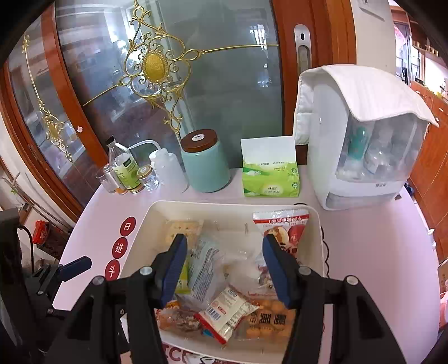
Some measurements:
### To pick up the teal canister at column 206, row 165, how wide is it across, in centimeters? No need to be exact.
Approx. 10 centimeters

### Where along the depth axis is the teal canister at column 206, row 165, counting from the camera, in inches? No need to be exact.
Approx. 15 inches

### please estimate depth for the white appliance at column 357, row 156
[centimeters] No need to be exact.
Approx. 27 centimeters

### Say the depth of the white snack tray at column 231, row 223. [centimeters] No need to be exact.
Approx. 32 centimeters

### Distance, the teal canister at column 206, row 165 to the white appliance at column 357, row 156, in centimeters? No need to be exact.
Approx. 33 centimeters

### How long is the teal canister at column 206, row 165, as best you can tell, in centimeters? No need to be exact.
Approx. 16 centimeters

